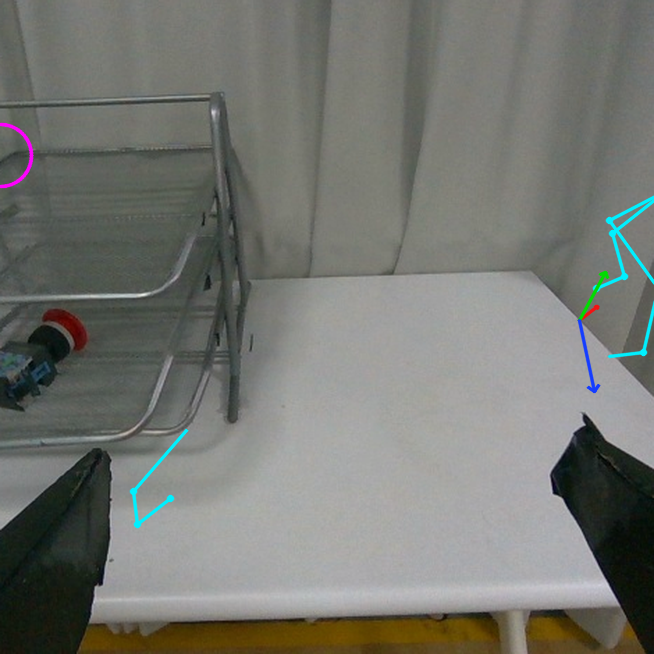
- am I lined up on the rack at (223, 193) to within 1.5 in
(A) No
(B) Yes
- (A) No
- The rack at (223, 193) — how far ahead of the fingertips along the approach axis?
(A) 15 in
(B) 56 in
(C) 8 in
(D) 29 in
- (A) 15 in
